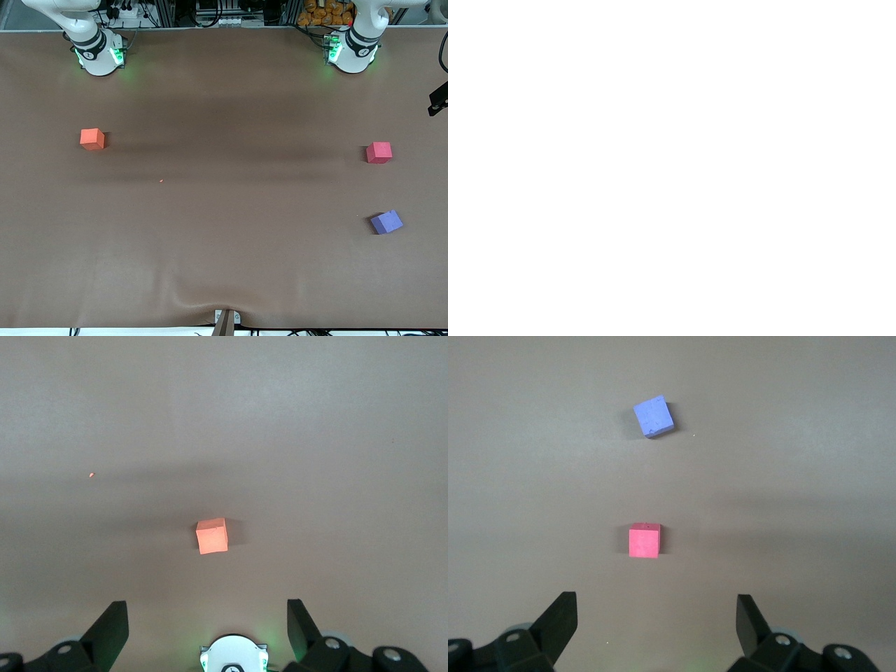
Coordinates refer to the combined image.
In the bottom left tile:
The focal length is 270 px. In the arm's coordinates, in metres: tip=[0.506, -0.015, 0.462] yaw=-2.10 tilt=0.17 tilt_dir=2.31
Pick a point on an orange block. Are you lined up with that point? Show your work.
Orange block: pixel (212, 535)
Going straight down, the gripper lands at: (229, 473)
Gap right in the image ≈ -0.037 m
Gap up in the image ≈ -0.125 m
Image right, in the arm's axes = (cos(yaw), sin(yaw)) = (cos(-2.10), sin(-2.10)) = (-0.505, -0.863)
Image up, in the arm's axes = (-sin(yaw), cos(yaw)) = (0.863, -0.505)
Move = gap right × image right + gap up × image up = -0.037 × (-0.505, -0.863) + (-0.125) × (0.863, -0.505) = (-0.089, 0.095) m
Goal = tip + move = (0.506, -0.015) + (-0.089, 0.095) = (0.417, 0.080) m
Distance to move = √((-0.089)² + 0.095²) = 0.130 m
Lined up (within 0.02 m)? 0.130 ≥ 0.02, so no
